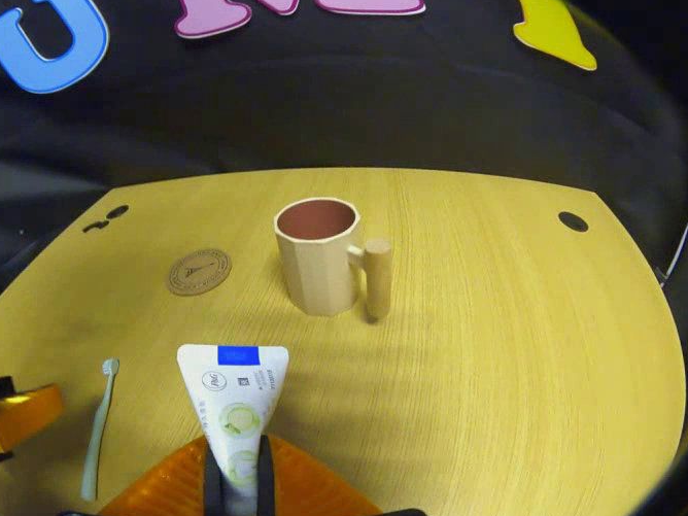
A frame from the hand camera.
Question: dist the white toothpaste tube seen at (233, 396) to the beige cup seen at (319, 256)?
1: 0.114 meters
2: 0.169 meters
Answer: 2

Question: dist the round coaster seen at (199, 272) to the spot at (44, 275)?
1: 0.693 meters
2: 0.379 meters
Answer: 2

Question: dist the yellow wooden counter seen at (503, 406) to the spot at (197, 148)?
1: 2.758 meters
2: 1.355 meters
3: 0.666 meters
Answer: 3

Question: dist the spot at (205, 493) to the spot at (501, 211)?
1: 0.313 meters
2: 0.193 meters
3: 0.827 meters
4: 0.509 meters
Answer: 4

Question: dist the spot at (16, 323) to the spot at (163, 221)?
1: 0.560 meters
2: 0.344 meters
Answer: 2

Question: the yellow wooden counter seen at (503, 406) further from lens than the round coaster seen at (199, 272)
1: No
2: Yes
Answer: 1

